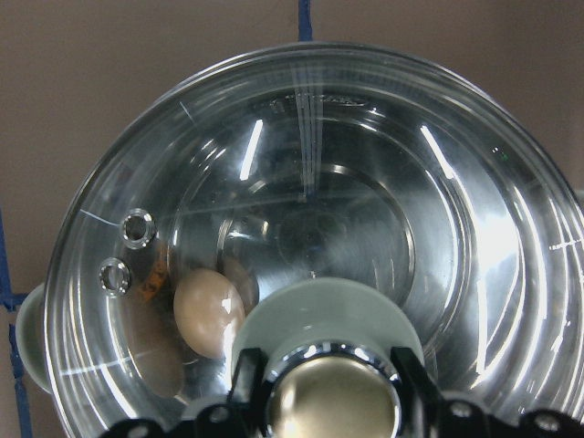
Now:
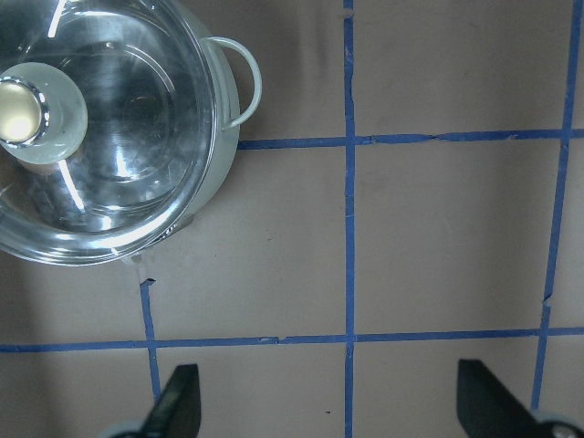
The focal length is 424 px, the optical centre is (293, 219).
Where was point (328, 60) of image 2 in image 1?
out of view
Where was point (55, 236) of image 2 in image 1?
out of view
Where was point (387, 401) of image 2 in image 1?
out of view
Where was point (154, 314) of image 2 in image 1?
out of view
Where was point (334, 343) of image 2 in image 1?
out of view
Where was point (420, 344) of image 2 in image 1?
out of view
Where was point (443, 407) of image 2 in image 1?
out of view
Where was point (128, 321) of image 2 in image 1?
out of view
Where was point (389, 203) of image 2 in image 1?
out of view
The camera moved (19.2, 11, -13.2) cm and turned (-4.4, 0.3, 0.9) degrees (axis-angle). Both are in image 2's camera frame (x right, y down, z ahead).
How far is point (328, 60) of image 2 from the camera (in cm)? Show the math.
Same point in image 1: out of view, so can't triangulate
Depth by eye ≈ 44.5 cm
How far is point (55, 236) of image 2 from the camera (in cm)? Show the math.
Same point in image 1: out of view, so can't triangulate
Depth by eye ≈ 37.2 cm
